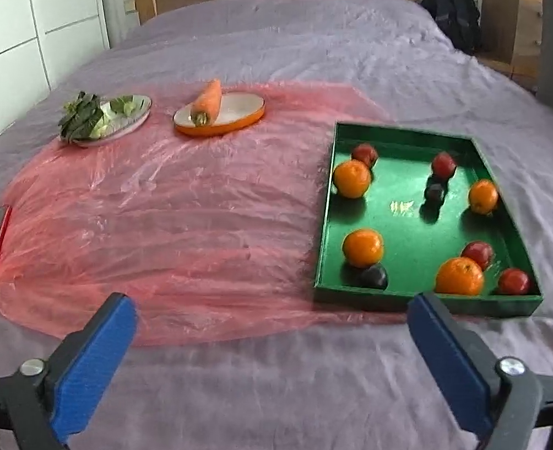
the green tray near (x=414, y=137) range from camera - 18.3 inches.
the point at (x=82, y=348) camera distance - 3.0 inches.
the carrot near (x=207, y=98) / the orange plate near (x=238, y=117) distance - 2.6 inches.
the orange plate near (x=238, y=117)-the point at (x=540, y=295) closer to camera - The point at (x=540, y=295).
far object the point at (x=441, y=61) vs the carrot near (x=207, y=98) - The point at (x=441, y=61).
camera-to-point at (x=12, y=121) distance - 40.5 inches.
camera range to the point at (x=432, y=45) - 40.5 inches.
measured depth of the point at (x=509, y=353) - 8.6 inches.
